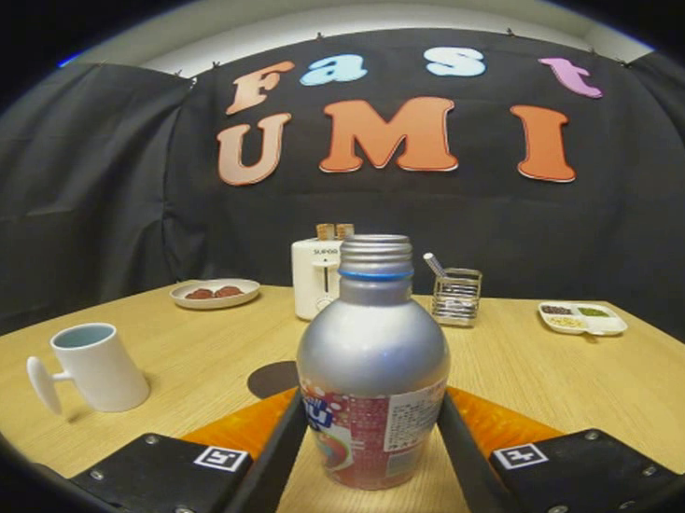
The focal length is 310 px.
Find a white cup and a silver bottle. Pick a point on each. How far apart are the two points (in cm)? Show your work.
White cup: at (116, 386), depth ≈ 18.3 cm
Silver bottle: at (373, 353), depth ≈ 10.5 cm
Gap across the image ≈ 22.6 cm
Depth gap = 18.3 − 10.5 = 7.8 cm
Total distance = √(gap across the image² + depth gap²) = √(22.6² + 7.8²) = 23.9 cm
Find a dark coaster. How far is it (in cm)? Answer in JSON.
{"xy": [273, 377], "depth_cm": 30.4}
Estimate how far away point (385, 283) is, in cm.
11.1
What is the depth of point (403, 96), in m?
0.656
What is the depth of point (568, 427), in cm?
19.7
